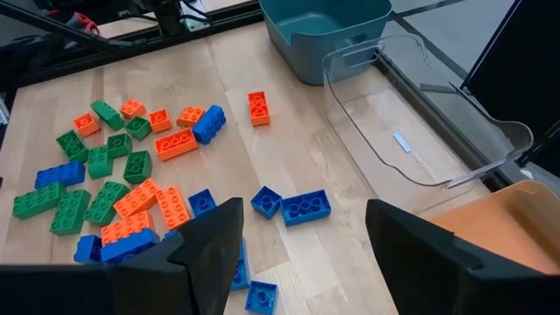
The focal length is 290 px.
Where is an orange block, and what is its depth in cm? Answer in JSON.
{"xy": [176, 143], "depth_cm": 46.3}
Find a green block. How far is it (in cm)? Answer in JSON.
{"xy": [66, 224], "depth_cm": 39.1}
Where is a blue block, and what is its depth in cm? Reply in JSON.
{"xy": [306, 206], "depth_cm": 39.4}
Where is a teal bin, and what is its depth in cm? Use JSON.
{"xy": [313, 26], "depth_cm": 66.4}
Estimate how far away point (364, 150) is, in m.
0.46
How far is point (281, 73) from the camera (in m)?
0.58
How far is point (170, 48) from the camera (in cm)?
65.8
